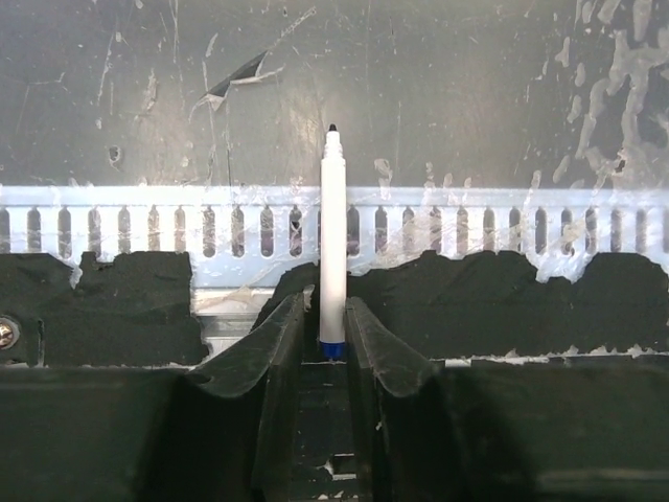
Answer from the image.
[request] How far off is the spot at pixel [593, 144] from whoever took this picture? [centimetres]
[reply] 16.3 cm.
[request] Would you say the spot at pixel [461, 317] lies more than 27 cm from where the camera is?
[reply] Nope.
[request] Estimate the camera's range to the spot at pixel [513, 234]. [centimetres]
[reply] 16.3 cm.
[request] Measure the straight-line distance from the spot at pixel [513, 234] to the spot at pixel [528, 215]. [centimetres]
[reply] 1.0 cm.
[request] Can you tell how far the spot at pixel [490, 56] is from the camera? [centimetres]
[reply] 15.9 cm.
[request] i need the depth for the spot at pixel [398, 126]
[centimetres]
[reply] 15.8 cm.
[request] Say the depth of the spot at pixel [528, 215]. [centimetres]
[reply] 16.3 cm.
